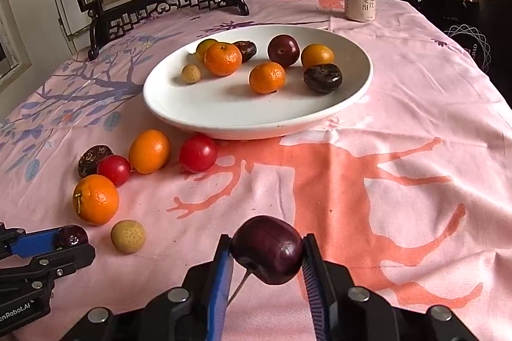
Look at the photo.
Operator: The dark wrinkled fruit seen at 322,78 — how wide is it in reality (cm)? Just the number.
Robot: 3.9
Operator: Please compare the white drink can seen at 359,6 and the smaller orange fruit seen at 267,77 and say which is nearer to the camera.
Robot: smaller orange fruit
Operator: Find the depth of the dark wrinkled fruit seen at 322,78. (Unit: cm) Just the number.
Robot: 26.3
